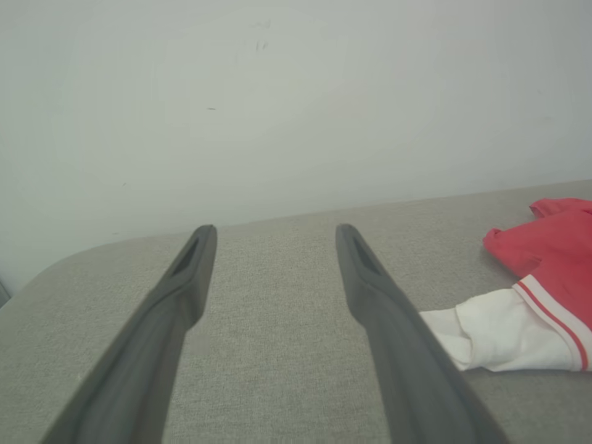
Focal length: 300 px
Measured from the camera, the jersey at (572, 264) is 0.250 metres away.
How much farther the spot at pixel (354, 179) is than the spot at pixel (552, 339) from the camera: 0.422 metres.
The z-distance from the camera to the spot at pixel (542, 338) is 0.209 metres.
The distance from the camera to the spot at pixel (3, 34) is 0.461 metres.
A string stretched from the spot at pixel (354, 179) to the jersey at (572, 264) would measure 0.412 metres.
